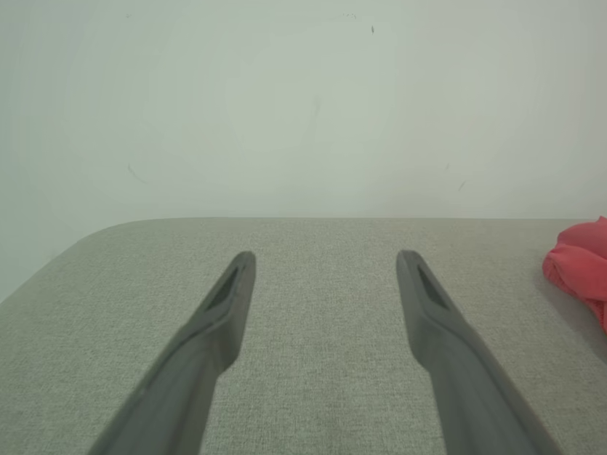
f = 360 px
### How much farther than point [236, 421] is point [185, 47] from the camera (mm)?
356 millimeters

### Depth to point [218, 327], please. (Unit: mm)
83 millimeters

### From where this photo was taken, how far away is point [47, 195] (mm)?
673 millimeters

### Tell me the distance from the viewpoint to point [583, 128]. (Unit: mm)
599 millimeters

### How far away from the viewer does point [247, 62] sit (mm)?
577 millimeters

